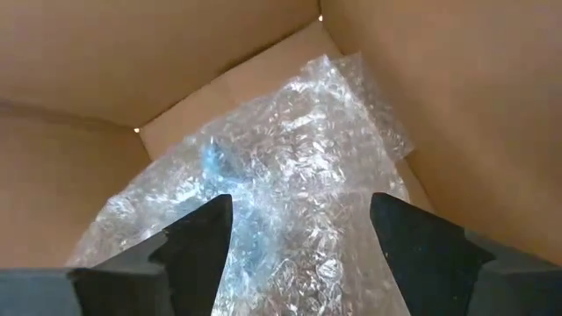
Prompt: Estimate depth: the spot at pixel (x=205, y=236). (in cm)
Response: 7.6

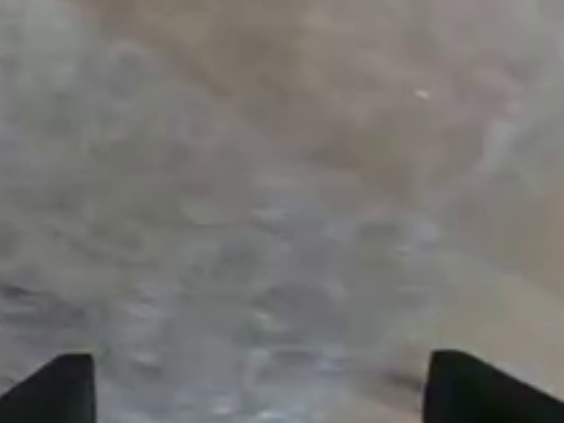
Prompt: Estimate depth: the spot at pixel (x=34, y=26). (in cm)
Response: 10.3

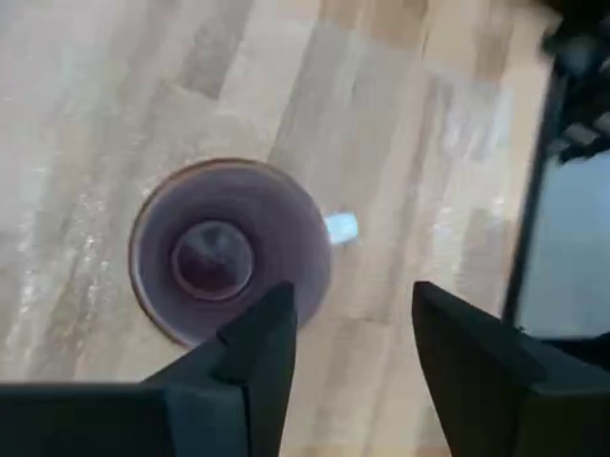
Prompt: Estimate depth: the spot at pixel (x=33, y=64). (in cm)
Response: 25.1

